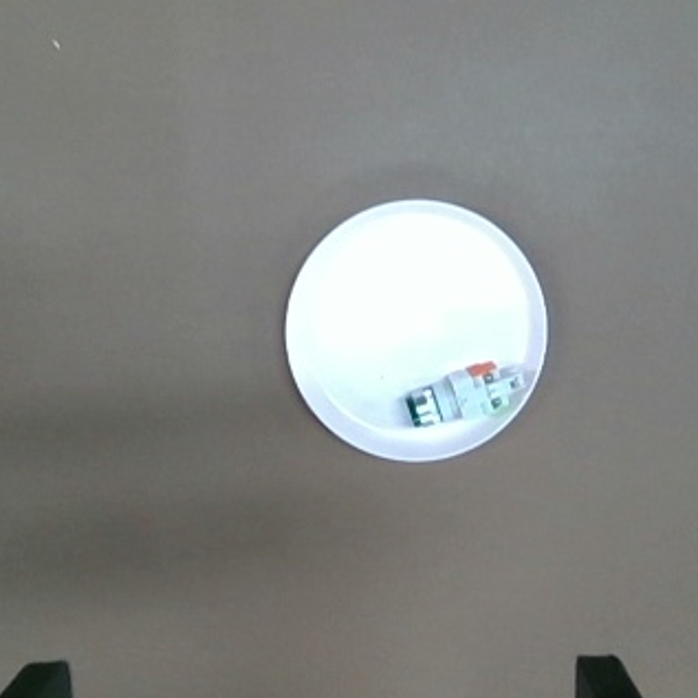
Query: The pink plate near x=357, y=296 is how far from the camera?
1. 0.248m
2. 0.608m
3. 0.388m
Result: 2. 0.608m
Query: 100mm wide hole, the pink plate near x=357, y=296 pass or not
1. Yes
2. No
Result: 2. No
